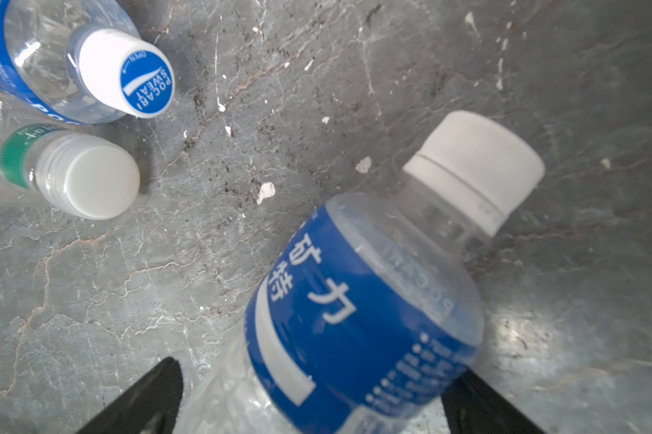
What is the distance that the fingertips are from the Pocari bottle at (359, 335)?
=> Approx. 43 mm.
